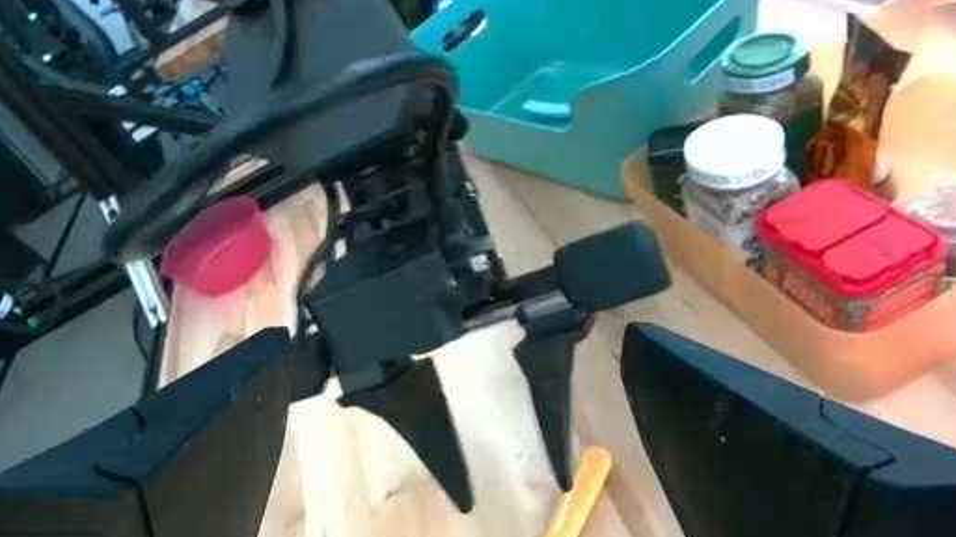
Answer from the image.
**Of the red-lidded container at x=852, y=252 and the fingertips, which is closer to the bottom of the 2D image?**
The fingertips.

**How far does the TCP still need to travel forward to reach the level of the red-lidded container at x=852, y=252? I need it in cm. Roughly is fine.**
15 cm.

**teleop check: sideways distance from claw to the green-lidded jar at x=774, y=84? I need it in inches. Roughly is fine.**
Right: 7 in.

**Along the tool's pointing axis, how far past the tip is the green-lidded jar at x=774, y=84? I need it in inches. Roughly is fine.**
10 in.

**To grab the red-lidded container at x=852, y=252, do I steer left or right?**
Right.

